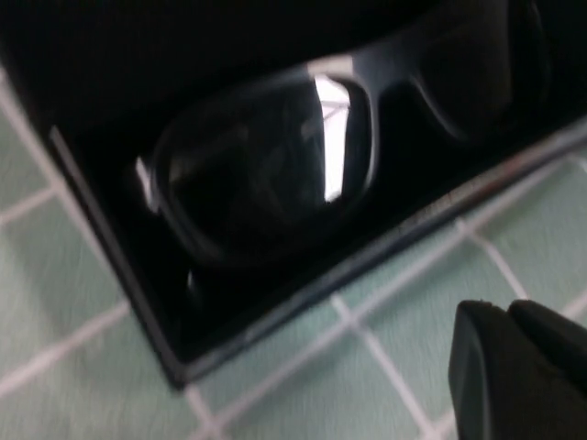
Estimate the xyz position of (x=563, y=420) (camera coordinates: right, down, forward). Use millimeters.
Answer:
(33, 23, 67)

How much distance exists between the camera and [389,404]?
0.14m

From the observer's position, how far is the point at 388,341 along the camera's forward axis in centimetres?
14.7

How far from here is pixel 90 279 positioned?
0.572 feet

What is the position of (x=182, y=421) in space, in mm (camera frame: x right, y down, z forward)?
(-28, 52, 148)

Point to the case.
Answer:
(110,247)

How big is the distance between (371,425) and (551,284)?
0.209 feet

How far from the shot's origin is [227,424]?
142 millimetres

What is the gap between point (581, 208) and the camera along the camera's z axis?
16.2cm

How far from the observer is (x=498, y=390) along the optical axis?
0.07 m

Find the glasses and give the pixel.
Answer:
(266, 173)

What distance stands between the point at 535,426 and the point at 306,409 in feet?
0.27

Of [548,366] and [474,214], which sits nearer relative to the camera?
[548,366]

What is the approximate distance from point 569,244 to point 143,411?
5.07 inches

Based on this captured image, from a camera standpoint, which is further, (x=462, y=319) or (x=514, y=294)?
(x=514, y=294)

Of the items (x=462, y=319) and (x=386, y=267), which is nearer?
(x=462, y=319)

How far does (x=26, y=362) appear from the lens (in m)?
0.17

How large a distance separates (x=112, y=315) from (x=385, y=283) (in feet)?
0.28

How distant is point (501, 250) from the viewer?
0.514ft
